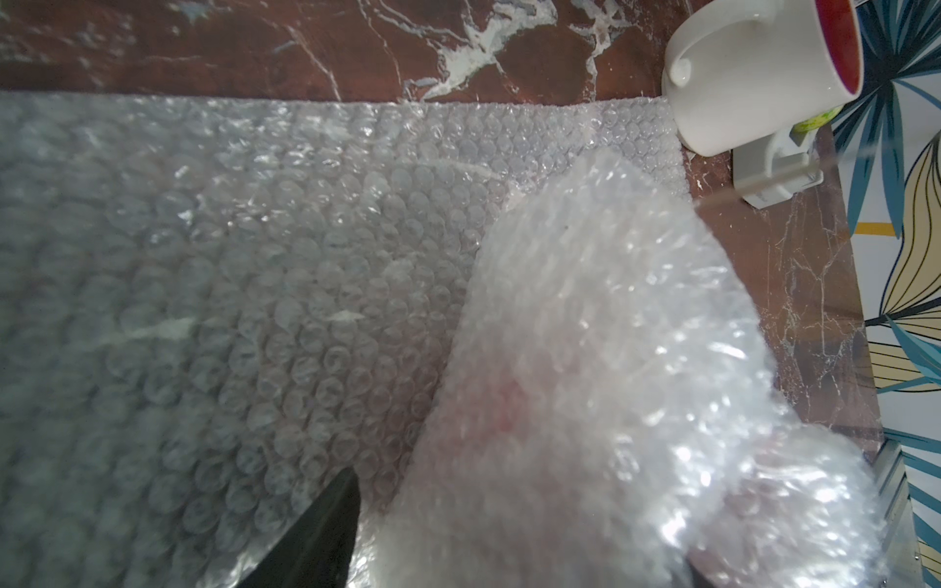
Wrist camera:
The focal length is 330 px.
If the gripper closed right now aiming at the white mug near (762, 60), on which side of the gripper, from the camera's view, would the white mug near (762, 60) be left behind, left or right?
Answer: right
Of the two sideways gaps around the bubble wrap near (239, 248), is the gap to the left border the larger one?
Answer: no
